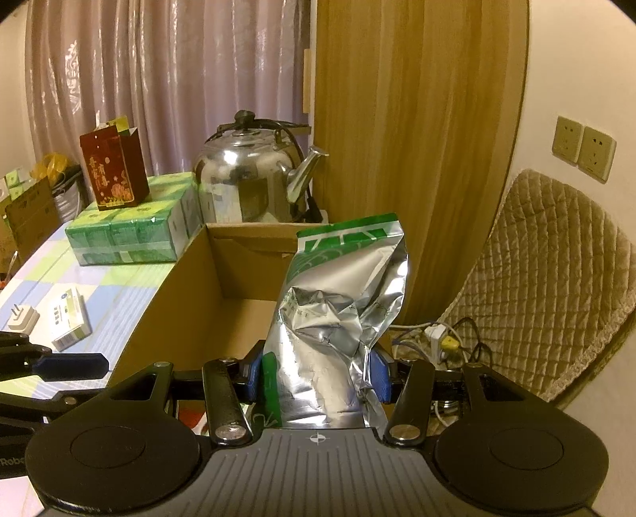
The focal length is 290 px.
the silver-and-green foil pouch at pixel (x=338, y=302) distance to camera	12.6 cm
Euclidean pixel (x=471, y=158)–the silver-and-green foil pouch at pixel (x=338, y=302)	66.7 cm
distant one of pixel (x=534, y=368), pixel (x=471, y=158)	Pixel (x=471, y=158)
pixel (x=185, y=80) depth	111.1 cm
depth difference (pixel (x=205, y=70) farther than pixel (x=323, y=387))	101.2 cm
pixel (x=363, y=280) distance from lens	13.4 cm
true distance pixel (x=534, y=368) to pixel (x=185, y=80)	167.2 cm
